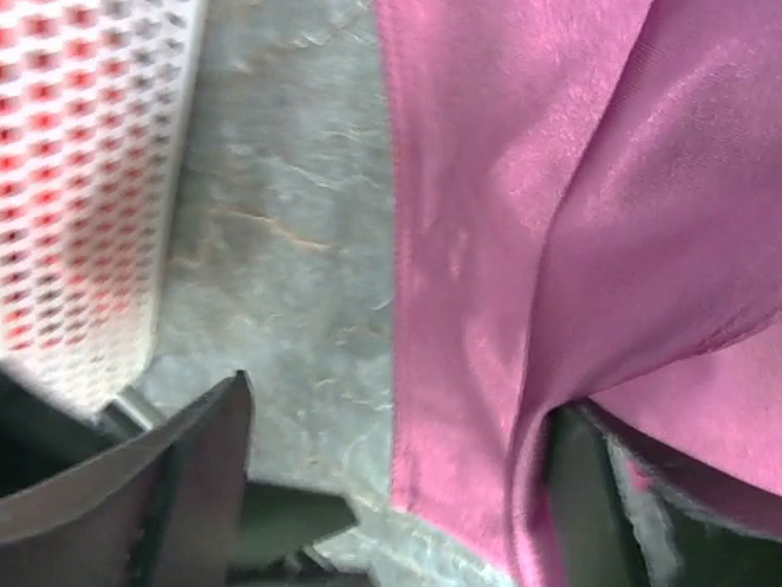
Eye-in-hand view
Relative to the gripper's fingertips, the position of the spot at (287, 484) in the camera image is lower.
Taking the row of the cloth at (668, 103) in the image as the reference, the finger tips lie below it.
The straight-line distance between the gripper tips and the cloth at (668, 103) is 0.089 m.
